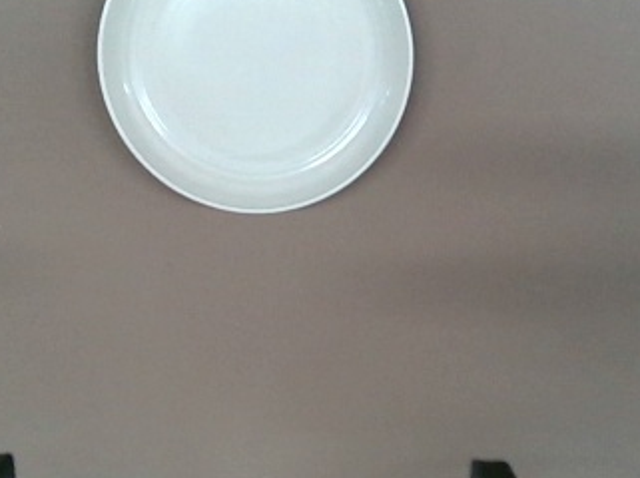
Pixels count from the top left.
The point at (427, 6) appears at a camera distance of 19.5 in.
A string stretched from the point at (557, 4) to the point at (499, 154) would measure 4.1 in.
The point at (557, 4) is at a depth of 19.5 in.
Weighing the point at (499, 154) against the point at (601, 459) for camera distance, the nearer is the point at (499, 154).
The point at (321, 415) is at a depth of 23.5 in.
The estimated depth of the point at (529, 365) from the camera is 23.1 in.
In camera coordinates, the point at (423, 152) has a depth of 20.8 in.
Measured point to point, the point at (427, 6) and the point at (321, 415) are 12.2 in apart.
